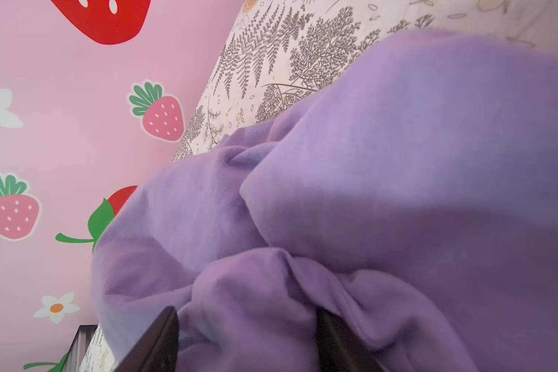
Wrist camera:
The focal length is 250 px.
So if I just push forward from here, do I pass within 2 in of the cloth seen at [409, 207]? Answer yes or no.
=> No
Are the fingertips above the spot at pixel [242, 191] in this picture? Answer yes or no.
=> No
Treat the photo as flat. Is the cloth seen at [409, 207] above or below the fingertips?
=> Above
